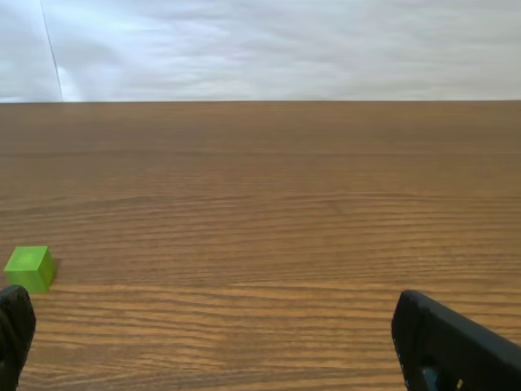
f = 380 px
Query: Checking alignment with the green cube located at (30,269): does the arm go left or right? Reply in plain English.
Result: Relative to the gripper, the green cube located at (30,269) is on the left.
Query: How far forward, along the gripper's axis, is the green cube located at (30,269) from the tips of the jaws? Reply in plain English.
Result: The axial distance from the jaws to the green cube located at (30,269) is 15.0 cm.
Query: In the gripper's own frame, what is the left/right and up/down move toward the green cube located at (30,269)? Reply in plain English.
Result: In gripper coordinates, pointing the fingers straight at the green cube located at (30,269) calls for a shift of 14.2 cm to the left and 11.3 cm down.
